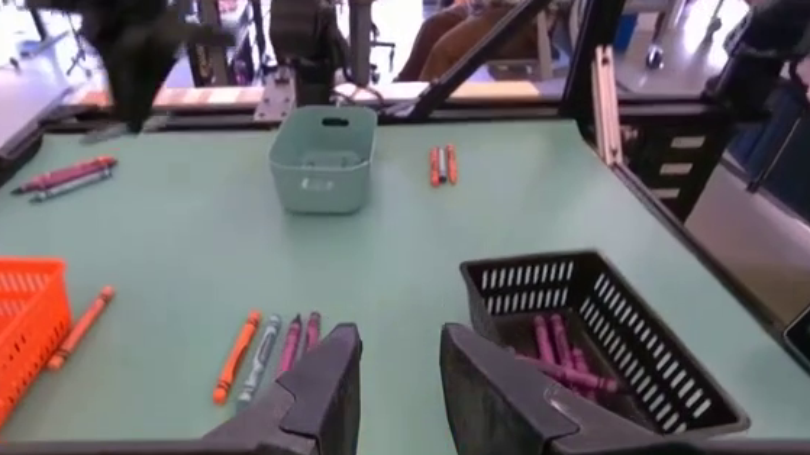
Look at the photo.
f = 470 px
Would the gripper have to move left or right to meet the purple crayon @ (547,354)?

right

you need to point at the purple crayon @ (547,354) - up or down in your camera picture?

down

Can you tell me the distance from the gripper's fingers to the orange crayon @ (106,296)? Roughly is fine.

14 inches

